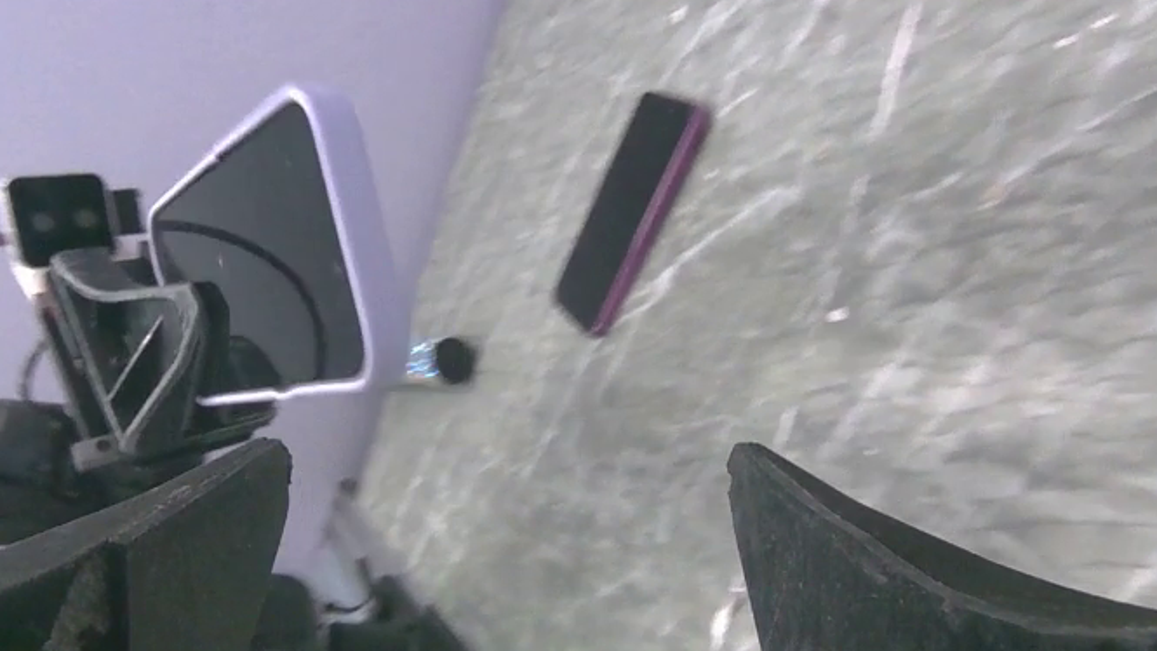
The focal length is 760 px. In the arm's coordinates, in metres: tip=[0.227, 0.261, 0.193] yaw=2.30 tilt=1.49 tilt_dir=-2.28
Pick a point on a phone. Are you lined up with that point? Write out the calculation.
Phone: pixel (653, 155)
Spot straight below the gripper: (1013, 582)
Gap right in the image: about -0.112 m
Gap up in the image: about 0.268 m
Image right, in the arm's axes = (cos(yaw), sin(yaw)) = (cos(2.30), sin(2.30)) = (-0.666, 0.746)
Image up, in the arm's axes = (-sin(yaw), cos(yaw)) = (-0.746, -0.666)
Move = gap right * image right + gap up * image up = -0.112 * (-0.666, 0.746) + 0.268 * (-0.746, -0.666) = (-0.125, -0.262) m
Goal = tip + move = (0.227, 0.261) + (-0.125, -0.262) = (0.102, -0.001) m
Length of the move = sqrt((-0.125)^2 + (-0.262)^2) = 0.290 m
Lined up (within 0.02 m)? 0.290 >= 0.02, so no
